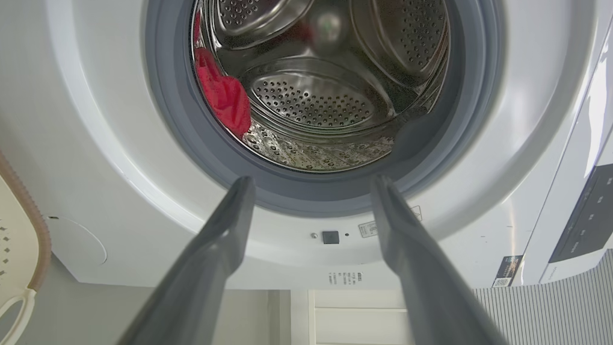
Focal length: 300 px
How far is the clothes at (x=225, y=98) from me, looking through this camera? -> 445 mm
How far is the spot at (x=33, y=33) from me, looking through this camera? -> 281 mm
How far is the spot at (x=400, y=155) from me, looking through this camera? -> 374 mm
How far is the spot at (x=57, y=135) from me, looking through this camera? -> 346 mm
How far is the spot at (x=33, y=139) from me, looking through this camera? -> 354 mm
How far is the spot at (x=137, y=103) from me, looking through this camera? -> 333 mm
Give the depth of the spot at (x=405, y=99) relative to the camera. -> 701 mm
